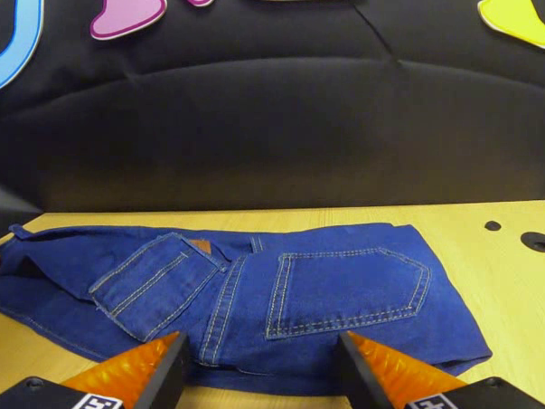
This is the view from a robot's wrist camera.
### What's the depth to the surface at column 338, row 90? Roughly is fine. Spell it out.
Three hundred twenty millimetres

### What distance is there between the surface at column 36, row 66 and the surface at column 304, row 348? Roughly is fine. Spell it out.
Five hundred seventy-nine millimetres

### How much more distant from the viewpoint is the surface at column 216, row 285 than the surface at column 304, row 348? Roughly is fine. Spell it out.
Sixty-one millimetres

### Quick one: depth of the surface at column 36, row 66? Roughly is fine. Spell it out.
Three hundred nine millimetres

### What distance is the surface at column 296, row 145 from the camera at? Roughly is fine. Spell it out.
Three hundred seventy-three millimetres

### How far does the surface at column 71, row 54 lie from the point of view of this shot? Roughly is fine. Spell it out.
Three hundred four millimetres

